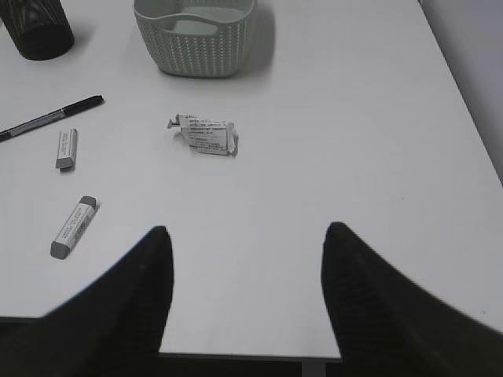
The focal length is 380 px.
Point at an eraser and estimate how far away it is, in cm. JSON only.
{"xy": [67, 145], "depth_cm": 44.0}
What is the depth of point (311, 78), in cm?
53.4
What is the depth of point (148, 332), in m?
0.097
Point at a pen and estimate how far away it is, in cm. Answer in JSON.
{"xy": [93, 101], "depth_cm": 49.0}
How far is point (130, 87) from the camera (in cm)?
51.6
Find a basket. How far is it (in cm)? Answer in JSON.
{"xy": [196, 38], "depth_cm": 46.7}
